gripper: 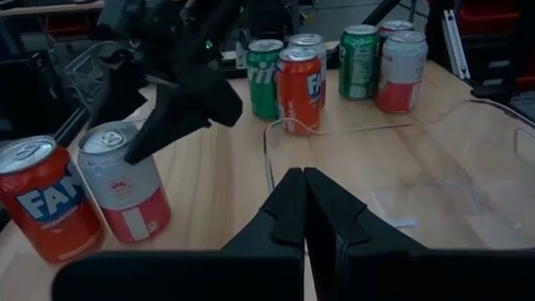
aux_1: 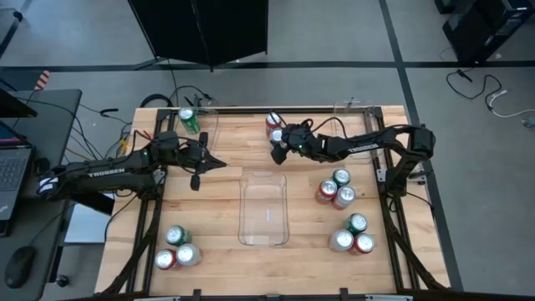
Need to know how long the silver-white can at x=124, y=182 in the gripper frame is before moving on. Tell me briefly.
About 5.1 inches, I think.
